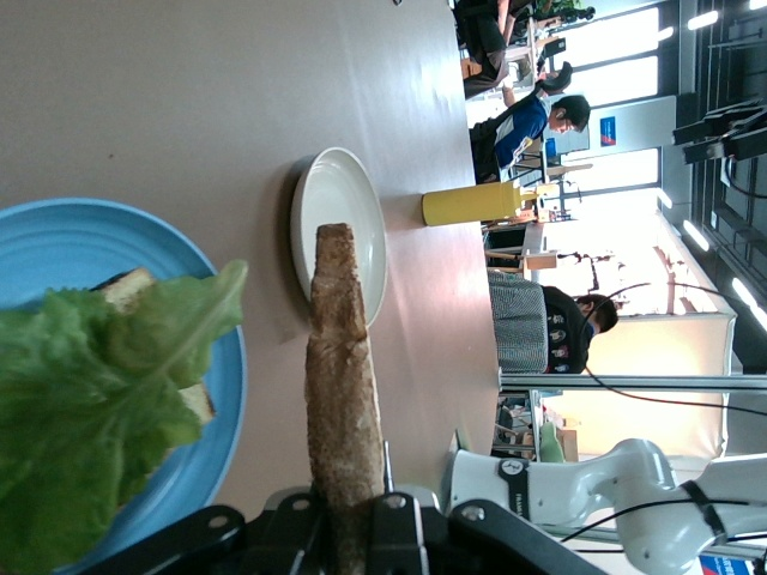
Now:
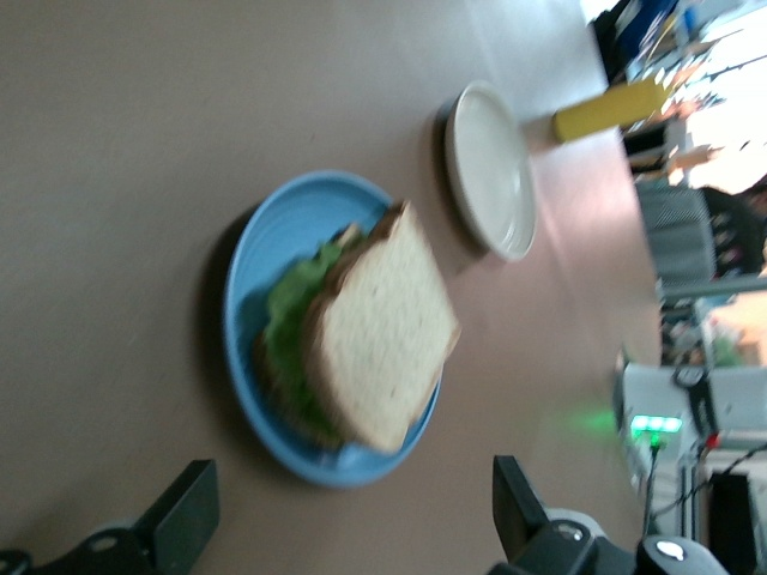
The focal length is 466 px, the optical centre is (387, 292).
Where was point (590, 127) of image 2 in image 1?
[453, 215]
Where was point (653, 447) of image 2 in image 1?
hidden
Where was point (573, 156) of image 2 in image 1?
[434, 239]
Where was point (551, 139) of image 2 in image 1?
[417, 219]
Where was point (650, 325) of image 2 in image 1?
[487, 408]
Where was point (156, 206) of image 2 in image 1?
out of view
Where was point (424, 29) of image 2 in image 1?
[295, 79]
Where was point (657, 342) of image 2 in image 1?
[491, 425]
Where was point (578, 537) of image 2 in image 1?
on the gripper
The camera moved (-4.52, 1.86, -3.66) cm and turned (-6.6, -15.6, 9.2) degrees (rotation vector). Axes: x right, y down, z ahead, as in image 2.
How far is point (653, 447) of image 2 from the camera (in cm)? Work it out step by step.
Match in image 1: hidden, so can't triangulate
Depth ~ 85.3 cm
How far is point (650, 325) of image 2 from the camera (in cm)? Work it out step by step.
Match in image 1: (487, 408)
Lens distortion: small
Without the rotation = (487, 408) rotated by (6.6, 15.6, -9.2) degrees = (643, 332)
Shift in x = 643 - 650 = -7 px, too small to triangulate
Depth ~ 127.7 cm
